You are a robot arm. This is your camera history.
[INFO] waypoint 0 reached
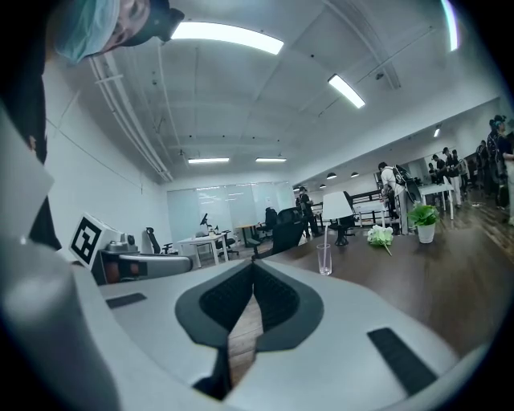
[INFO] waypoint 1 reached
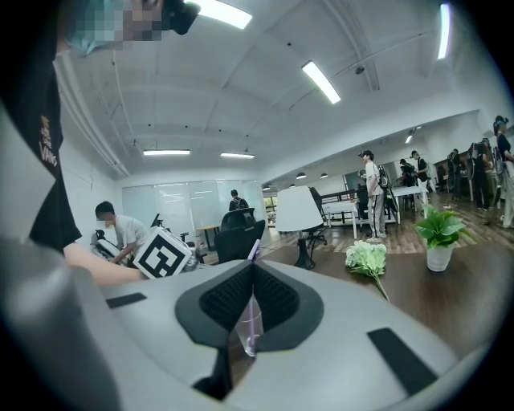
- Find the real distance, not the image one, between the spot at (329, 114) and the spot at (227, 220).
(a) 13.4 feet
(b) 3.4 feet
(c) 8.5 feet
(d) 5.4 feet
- (a)
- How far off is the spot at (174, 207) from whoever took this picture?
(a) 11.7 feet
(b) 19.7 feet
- (a)
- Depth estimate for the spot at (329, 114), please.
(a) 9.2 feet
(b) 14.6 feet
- (a)
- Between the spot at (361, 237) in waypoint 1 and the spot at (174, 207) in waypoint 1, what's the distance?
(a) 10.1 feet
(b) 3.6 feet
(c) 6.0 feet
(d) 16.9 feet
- (d)
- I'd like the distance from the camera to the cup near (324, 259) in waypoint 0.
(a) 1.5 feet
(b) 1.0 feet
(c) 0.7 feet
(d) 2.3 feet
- (a)
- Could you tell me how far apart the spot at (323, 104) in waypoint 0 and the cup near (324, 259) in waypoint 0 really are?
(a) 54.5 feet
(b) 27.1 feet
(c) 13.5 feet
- (c)
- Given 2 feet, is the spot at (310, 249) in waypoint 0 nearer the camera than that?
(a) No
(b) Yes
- (a)
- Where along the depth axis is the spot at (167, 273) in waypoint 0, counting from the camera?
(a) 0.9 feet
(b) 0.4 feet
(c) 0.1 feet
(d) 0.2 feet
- (b)
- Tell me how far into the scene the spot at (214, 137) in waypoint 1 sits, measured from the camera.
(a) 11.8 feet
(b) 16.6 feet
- (a)
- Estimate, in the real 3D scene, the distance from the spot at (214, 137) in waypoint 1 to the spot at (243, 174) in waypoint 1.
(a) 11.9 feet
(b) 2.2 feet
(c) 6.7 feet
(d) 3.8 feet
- (c)
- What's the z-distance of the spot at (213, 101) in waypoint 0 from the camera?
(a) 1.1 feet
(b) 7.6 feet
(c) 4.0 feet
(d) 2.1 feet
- (b)
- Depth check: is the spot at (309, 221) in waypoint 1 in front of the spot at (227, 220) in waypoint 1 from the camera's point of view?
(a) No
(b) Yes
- (b)
